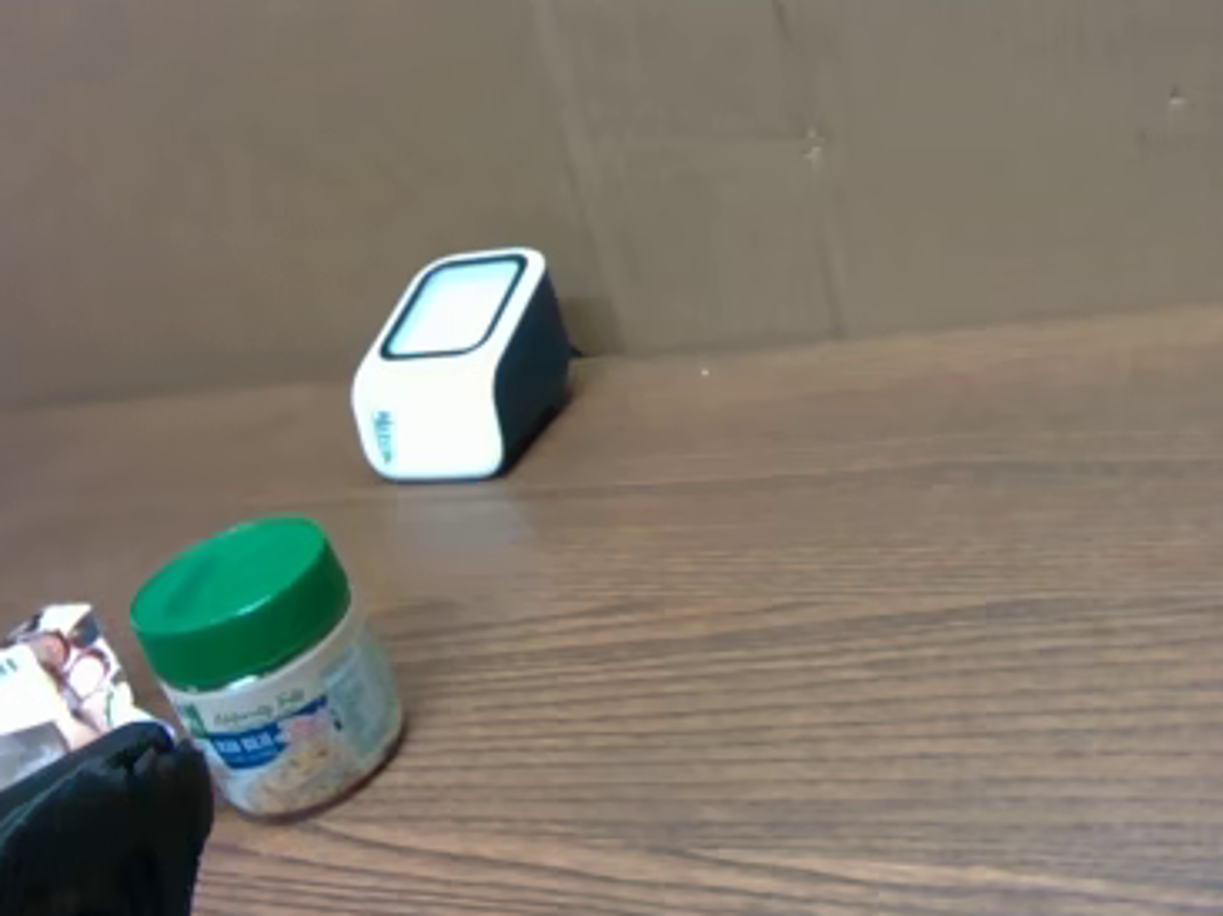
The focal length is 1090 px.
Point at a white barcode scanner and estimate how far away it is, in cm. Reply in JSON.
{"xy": [462, 376], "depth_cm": 56.3}
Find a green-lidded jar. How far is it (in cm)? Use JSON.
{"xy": [272, 663], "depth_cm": 34.9}
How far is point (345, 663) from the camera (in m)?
0.368
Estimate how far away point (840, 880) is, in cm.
30.5
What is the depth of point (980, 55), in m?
0.563
